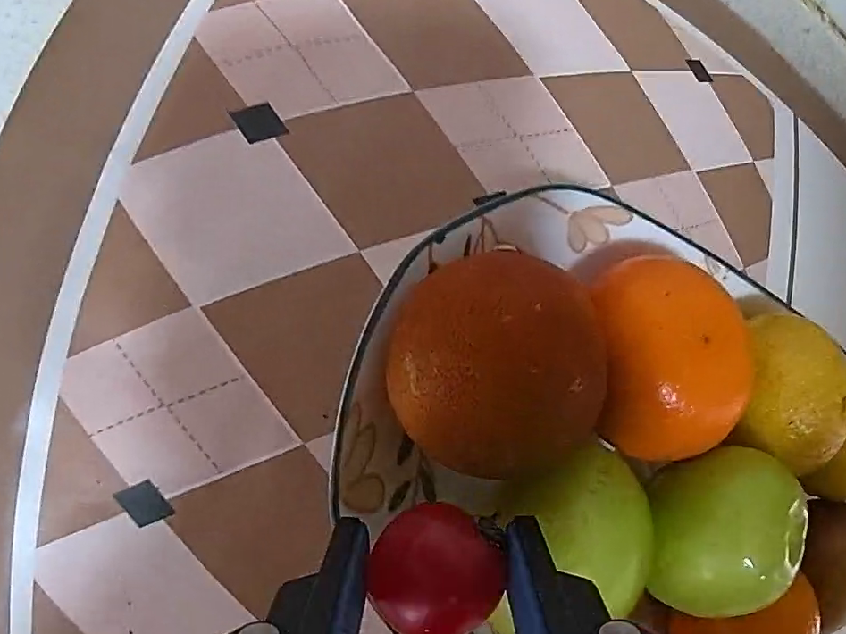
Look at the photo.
Question: the small red tomato @ [435, 571] how wide
A: 0.7 in B: 0.4 in C: 2.0 in D: 1.2 in
Answer: D: 1.2 in

Question: how far away is the green apple @ [584, 542] from the checkered mat @ [268, 281]
A: 4.4 in B: 2.6 in C: 7.5 in
Answer: A: 4.4 in

Question: Pick the nearer of the green apple @ [584, 542] and the checkered mat @ [268, 281].
A: the checkered mat B: the green apple
Answer: B: the green apple

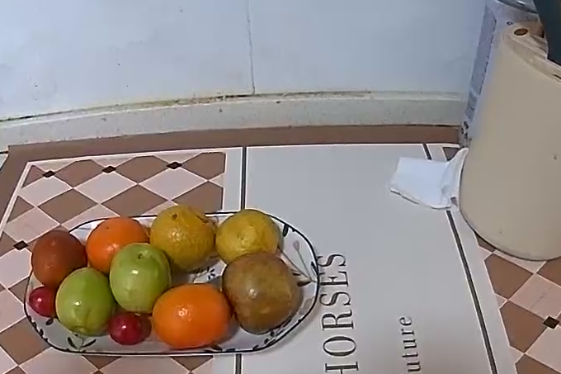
Question: the brown fruit @ [261, 292] how wide
A: 1.1 in B: 2.2 in
Answer: B: 2.2 in

Question: how far away is the tissue @ [425, 182] from the cream utensil holder @ [549, 153]
A: 3.4 in B: 9.6 in C: 4.8 in D: 6.8 in
Answer: D: 6.8 in

Question: Pick the nearer of the brown fruit @ [261, 292] and the tissue @ [425, 182].
A: the tissue B: the brown fruit
Answer: B: the brown fruit

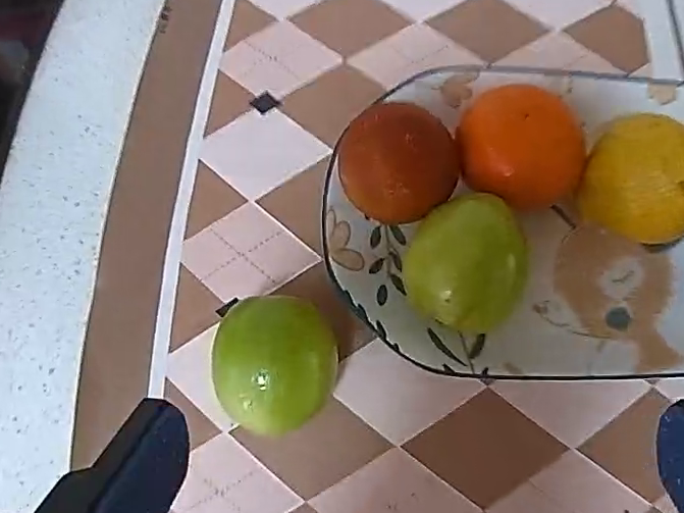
Question: the green fruit @ [466, 258] how wide
A: 2.1 in B: 0.7 in C: 1.2 in D: 3.5 in
Answer: A: 2.1 in

Question: how far away is the green fruit @ [466, 258] from the patterned plate @ [619, 339]
A: 7.9 in B: 3.6 in
Answer: B: 3.6 in

